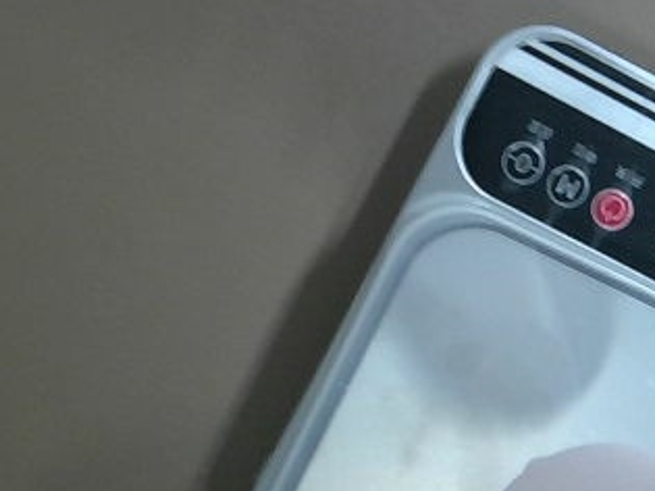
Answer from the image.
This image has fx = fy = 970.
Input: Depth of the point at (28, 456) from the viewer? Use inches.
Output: The point at (28, 456) sits about 11.9 in away.
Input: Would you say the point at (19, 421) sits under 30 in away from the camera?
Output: yes
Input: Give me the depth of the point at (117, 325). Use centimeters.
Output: Maybe 29.6 cm.
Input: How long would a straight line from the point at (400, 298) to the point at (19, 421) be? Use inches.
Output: Estimated: 4.8 in.
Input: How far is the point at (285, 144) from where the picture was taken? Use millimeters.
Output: The camera is 287 mm from the point at (285, 144).
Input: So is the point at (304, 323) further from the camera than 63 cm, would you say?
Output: no
